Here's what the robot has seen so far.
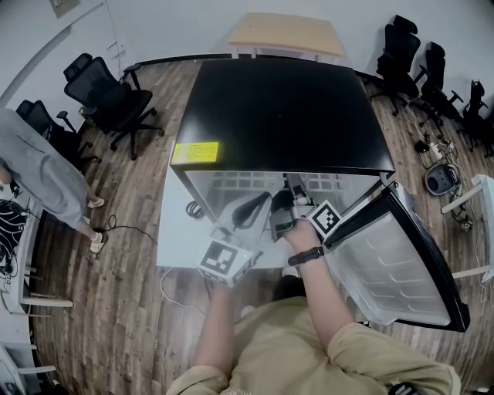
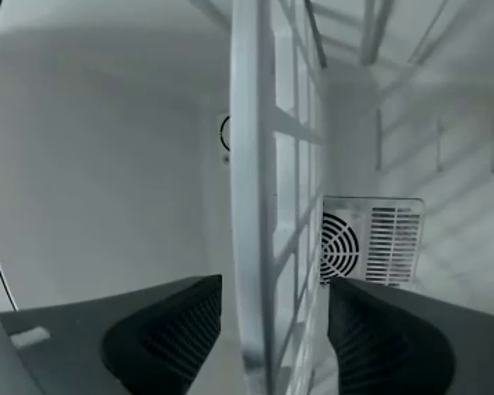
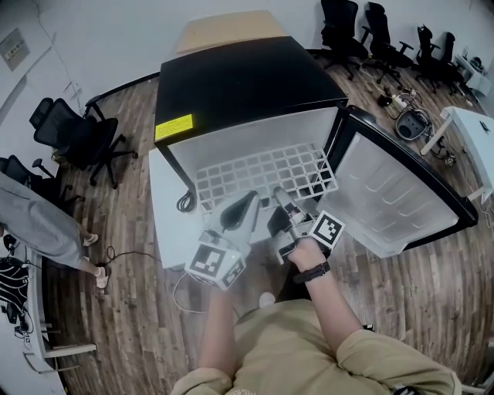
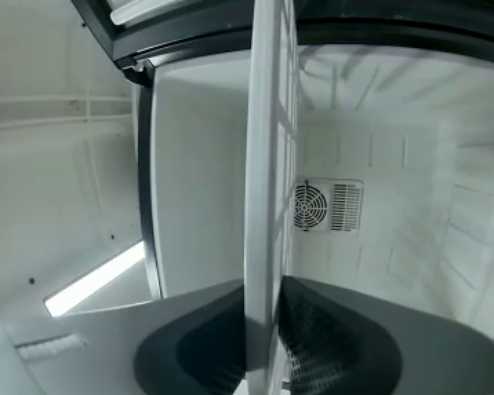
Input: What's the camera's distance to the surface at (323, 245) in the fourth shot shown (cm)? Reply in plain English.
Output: About 37.4 cm from the camera.
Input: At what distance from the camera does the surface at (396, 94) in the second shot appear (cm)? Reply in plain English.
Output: Maybe 14.8 cm.
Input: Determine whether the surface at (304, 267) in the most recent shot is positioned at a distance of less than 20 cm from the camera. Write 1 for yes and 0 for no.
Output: 0
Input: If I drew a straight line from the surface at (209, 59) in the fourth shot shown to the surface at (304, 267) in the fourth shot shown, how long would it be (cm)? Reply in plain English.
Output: The distance is about 37.8 cm.
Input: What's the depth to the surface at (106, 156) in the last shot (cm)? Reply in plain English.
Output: Its depth is about 218.5 cm.
